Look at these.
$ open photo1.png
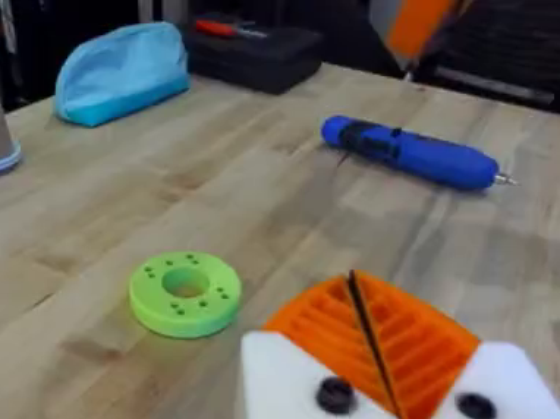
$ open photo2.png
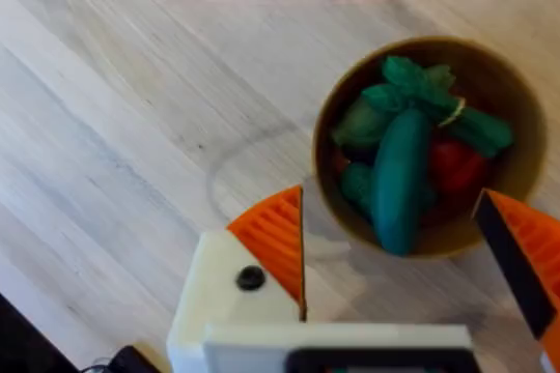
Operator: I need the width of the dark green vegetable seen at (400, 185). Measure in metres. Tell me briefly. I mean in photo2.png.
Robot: Maybe 0.033 meters.
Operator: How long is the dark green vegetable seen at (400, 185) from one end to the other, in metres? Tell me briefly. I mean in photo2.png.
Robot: Around 0.087 meters, longest side.
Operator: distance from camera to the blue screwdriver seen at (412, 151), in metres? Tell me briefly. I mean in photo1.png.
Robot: About 0.601 meters.
